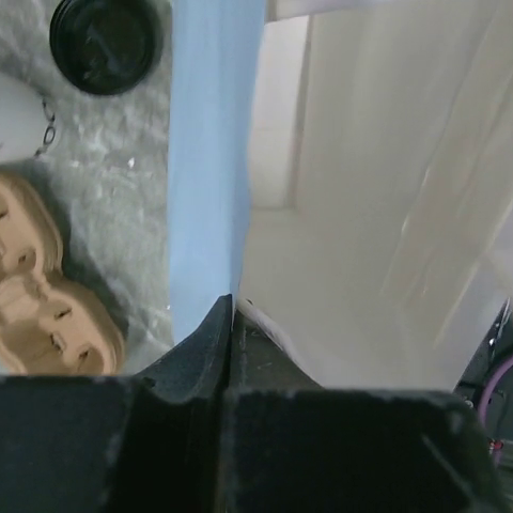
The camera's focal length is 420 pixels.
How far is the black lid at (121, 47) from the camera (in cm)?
35.9
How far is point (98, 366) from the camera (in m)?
0.38
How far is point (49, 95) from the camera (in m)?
0.39
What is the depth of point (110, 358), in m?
0.36
